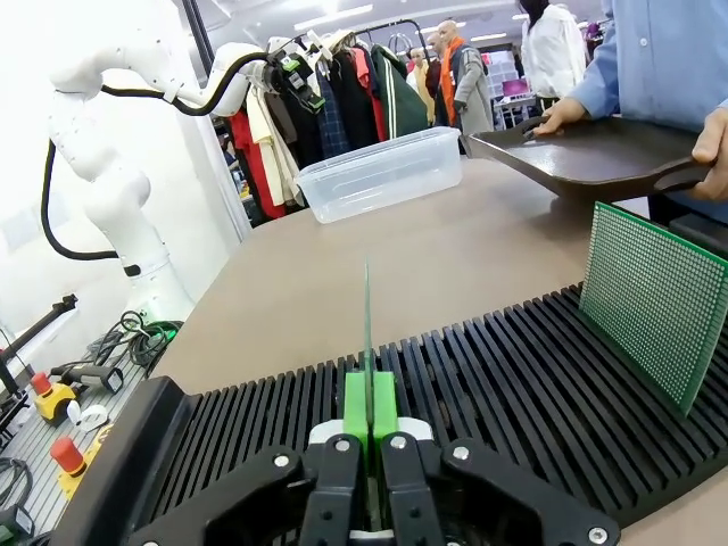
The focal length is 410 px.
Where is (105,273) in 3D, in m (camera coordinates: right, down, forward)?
(-1.367, -0.049, 1.862)

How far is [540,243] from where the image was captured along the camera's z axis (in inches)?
16.31

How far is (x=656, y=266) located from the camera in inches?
6.88

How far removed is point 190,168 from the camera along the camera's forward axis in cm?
179.0

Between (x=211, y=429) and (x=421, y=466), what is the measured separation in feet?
0.66

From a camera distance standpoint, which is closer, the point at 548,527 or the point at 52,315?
the point at 548,527

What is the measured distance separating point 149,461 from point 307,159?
1.88 meters

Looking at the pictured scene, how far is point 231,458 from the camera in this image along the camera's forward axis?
8.66 inches

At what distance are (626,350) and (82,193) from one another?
231.5 cm

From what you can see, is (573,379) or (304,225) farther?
(304,225)

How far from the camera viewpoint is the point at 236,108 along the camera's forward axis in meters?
0.86

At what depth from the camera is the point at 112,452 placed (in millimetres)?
211

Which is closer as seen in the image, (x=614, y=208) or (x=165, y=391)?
(x=614, y=208)

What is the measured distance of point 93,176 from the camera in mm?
757

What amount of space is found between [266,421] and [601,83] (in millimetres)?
696

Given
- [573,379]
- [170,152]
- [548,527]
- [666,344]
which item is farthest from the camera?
[170,152]

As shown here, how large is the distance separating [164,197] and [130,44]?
121.4 cm

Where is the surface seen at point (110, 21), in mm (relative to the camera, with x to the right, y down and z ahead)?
(-570, -588, 656)

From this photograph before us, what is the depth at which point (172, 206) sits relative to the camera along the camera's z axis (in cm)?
183.7

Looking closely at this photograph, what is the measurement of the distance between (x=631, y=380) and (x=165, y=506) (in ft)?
0.88

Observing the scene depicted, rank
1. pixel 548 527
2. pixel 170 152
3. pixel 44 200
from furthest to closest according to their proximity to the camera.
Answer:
pixel 170 152, pixel 44 200, pixel 548 527

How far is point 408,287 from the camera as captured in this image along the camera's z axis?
0.42m

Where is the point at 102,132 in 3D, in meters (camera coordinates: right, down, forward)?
(-0.597, -0.343, 0.757)
